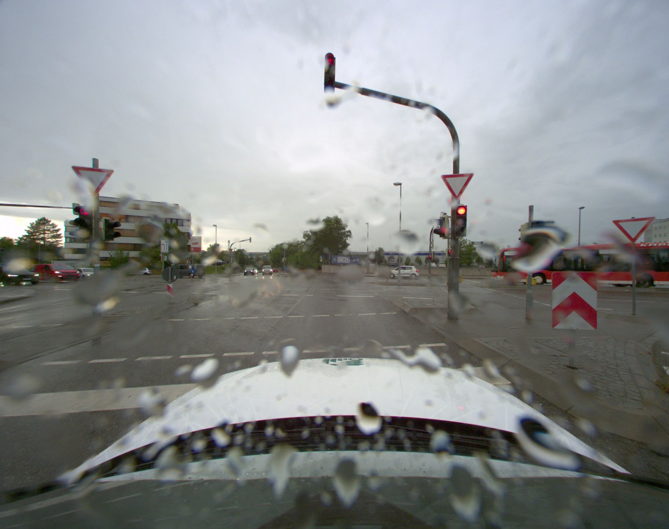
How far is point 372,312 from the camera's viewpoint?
773cm

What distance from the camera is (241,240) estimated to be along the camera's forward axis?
42678 millimetres

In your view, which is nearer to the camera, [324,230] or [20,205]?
[20,205]

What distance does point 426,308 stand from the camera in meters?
8.05

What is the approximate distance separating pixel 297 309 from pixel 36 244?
372ft

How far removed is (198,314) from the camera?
8.02 metres

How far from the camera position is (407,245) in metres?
20.3

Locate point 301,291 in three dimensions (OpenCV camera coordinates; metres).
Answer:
(-2.26, 1.67, 14.99)

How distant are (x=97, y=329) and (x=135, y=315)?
114 cm

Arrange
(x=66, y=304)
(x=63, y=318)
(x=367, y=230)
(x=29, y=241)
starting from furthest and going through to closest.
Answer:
(x=29, y=241) > (x=367, y=230) > (x=66, y=304) > (x=63, y=318)

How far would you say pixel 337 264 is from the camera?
5015 cm

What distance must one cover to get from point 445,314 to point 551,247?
59.1 feet

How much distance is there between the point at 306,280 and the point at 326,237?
30043mm

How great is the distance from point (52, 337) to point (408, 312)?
28.7ft

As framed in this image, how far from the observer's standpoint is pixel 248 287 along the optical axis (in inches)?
695

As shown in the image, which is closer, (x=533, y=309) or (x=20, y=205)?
(x=533, y=309)

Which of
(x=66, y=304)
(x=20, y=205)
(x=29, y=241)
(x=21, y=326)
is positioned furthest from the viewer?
(x=29, y=241)

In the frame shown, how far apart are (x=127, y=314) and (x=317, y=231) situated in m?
43.8

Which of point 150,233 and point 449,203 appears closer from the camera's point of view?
point 449,203

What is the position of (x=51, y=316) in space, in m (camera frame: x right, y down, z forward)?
(-9.36, 1.70, 8.15)

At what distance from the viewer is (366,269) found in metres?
40.3

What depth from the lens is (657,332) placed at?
232 inches

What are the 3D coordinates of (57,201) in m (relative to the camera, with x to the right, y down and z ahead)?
(-6.68, -1.45, 5.94)
